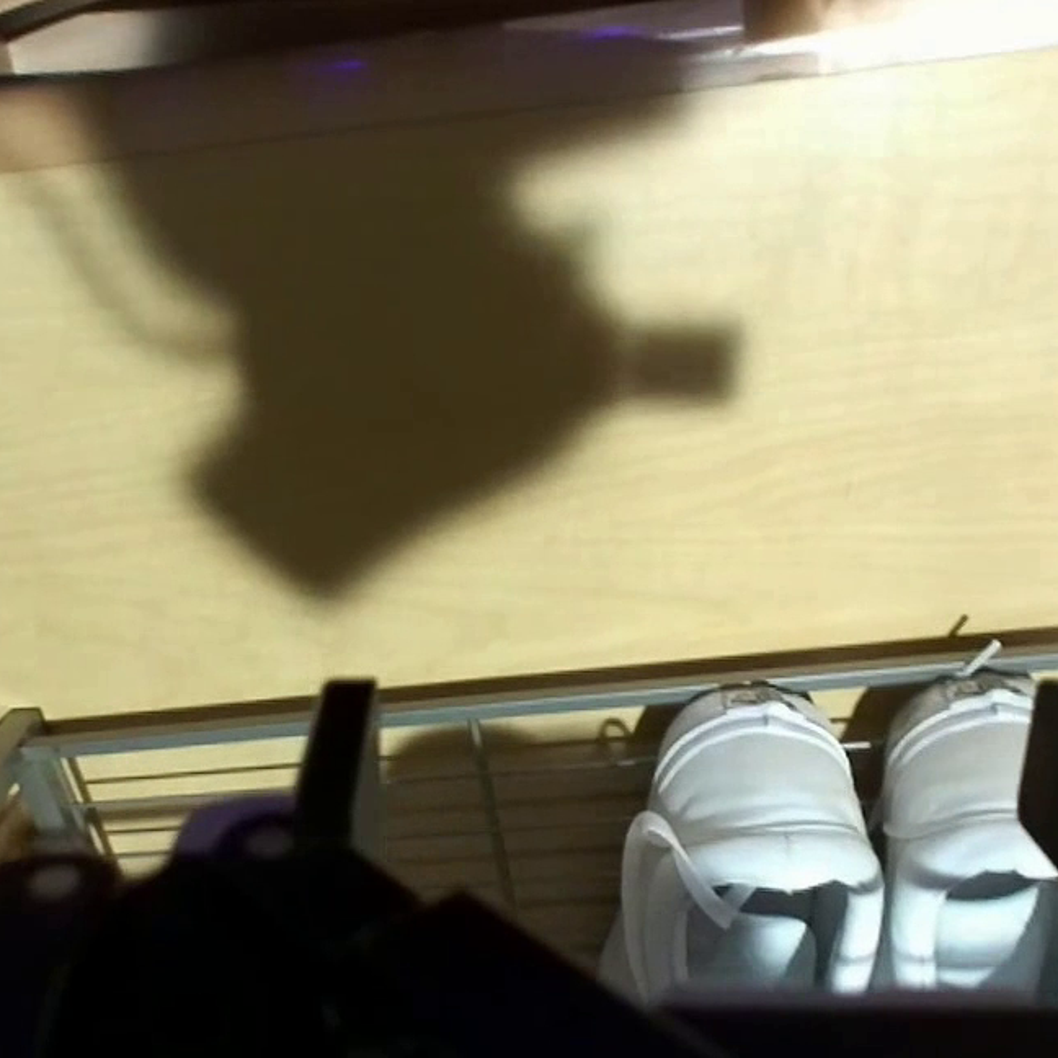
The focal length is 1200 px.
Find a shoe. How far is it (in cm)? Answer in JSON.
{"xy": [751, 879], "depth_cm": 42.0}
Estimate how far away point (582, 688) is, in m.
0.513
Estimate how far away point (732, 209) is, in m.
0.411
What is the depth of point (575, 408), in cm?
45.3
